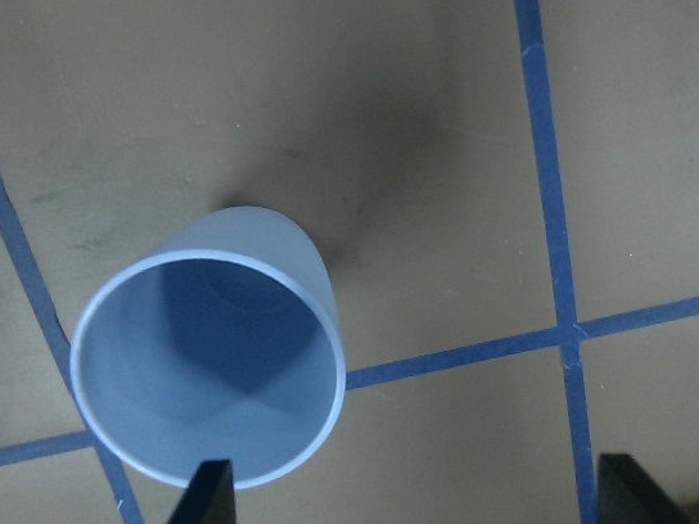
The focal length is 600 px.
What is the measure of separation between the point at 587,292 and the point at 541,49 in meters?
0.115

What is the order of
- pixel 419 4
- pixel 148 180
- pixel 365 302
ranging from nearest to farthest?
pixel 419 4 < pixel 148 180 < pixel 365 302

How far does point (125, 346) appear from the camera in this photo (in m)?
0.203

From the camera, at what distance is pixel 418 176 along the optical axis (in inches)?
10.36

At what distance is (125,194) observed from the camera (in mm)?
263

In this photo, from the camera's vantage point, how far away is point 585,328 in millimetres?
289

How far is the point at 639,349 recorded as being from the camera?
0.963 ft

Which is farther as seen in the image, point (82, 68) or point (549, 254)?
point (549, 254)

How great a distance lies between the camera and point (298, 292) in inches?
6.66

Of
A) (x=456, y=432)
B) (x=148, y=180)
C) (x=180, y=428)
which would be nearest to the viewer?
(x=180, y=428)

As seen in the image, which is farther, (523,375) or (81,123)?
(523,375)

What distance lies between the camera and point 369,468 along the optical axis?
0.312m

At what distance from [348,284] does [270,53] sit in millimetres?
107

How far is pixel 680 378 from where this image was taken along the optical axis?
0.299 m

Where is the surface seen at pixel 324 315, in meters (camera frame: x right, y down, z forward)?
(-0.007, 0.015, 0.172)

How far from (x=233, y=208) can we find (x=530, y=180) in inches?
5.17

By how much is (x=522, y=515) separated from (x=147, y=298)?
9.16 inches

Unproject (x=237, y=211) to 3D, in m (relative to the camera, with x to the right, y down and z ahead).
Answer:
(-0.046, -0.021, 0.248)

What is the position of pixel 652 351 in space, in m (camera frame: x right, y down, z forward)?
(0.151, 0.045, 0.294)

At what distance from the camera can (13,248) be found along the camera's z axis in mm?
270

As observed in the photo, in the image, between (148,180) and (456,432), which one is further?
(456,432)

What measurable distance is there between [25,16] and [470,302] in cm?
22.5

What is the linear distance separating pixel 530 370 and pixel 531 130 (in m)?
0.118
